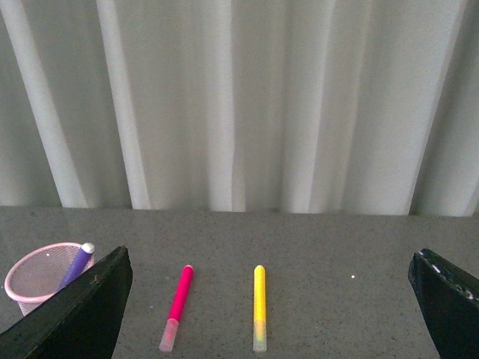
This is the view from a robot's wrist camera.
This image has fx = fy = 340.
Q1. Shifting the gripper to the camera's right: is that moving closer to the pink pen @ (167, 340)?
A1. no

Q2. Numbering the items starting from the image's right edge, which gets number 1, the pink pen @ (167, 340) or the purple pen @ (84, 255)?
A2. the pink pen

